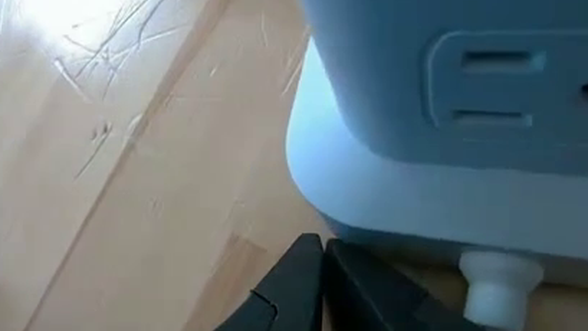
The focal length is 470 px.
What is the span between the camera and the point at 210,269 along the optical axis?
127mm

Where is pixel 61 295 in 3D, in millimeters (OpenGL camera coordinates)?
(-71, -40, -139)

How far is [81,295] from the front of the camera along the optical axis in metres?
0.136

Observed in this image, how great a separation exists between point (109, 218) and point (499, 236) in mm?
112

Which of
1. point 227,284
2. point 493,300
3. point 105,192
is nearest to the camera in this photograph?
point 493,300

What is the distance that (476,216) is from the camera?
8.2 cm

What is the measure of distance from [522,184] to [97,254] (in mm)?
118

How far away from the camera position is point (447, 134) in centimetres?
7.4

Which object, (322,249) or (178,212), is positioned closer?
(322,249)

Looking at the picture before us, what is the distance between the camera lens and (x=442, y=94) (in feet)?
0.211

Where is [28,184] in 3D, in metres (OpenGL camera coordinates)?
(-0.092, -0.007, -0.158)

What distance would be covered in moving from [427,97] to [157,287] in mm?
96

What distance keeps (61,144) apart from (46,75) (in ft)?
0.110

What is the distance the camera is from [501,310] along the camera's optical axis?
0.085 metres

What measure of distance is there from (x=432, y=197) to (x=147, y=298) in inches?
3.38

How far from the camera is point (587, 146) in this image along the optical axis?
2.65 inches

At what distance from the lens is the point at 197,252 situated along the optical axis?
13.0 centimetres

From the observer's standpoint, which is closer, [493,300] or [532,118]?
[532,118]

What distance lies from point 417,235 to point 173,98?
98mm

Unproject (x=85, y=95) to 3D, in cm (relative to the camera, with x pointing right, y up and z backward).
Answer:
(-7.5, 2.5, -16.5)

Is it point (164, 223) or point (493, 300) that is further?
point (164, 223)

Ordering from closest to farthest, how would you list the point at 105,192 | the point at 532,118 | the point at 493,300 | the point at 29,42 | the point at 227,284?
the point at 532,118 < the point at 493,300 < the point at 227,284 < the point at 105,192 < the point at 29,42

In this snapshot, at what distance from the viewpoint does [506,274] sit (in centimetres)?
8.5
